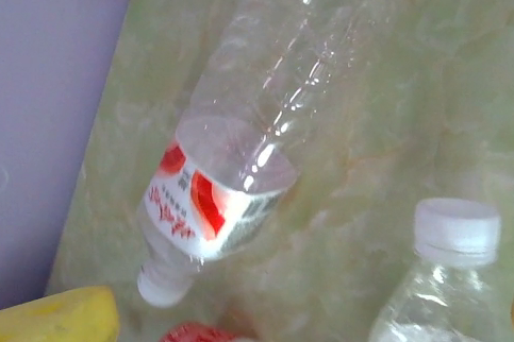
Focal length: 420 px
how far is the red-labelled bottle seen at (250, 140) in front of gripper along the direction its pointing Approx. 10.1 centimeters.
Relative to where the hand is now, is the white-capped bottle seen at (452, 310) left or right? right
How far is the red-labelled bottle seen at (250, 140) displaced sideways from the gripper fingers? Best guess: 2.7 centimeters left.
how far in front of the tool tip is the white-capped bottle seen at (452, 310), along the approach 7.5 centimeters forward.
